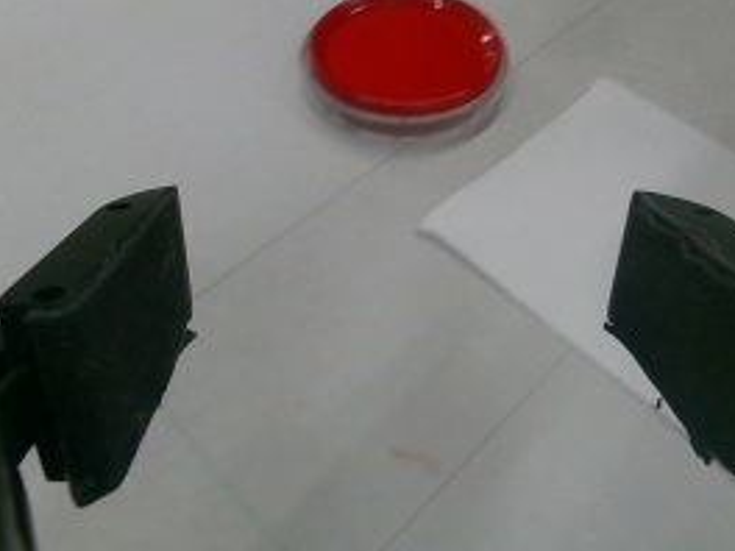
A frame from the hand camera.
Looking through the camera, point 535,176 is about 22 centimetres away.
Measured from the camera, the farther of point 483,321 and point 51,20 is point 51,20.
The camera is separated from point 410,123 by 22 centimetres.
